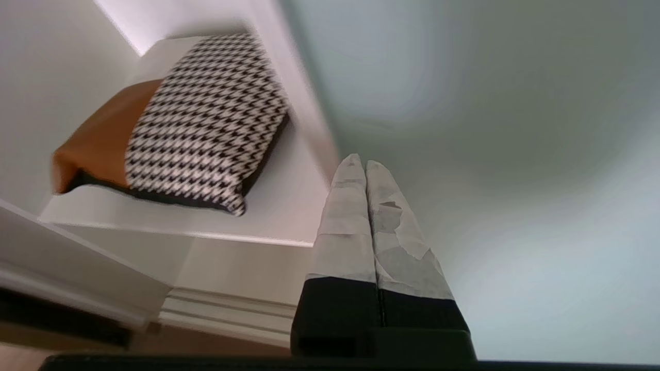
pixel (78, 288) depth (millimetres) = 794
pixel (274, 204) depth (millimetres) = 553
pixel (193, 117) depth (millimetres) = 526
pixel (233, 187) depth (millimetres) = 458
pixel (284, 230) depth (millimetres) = 522
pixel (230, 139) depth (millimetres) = 493
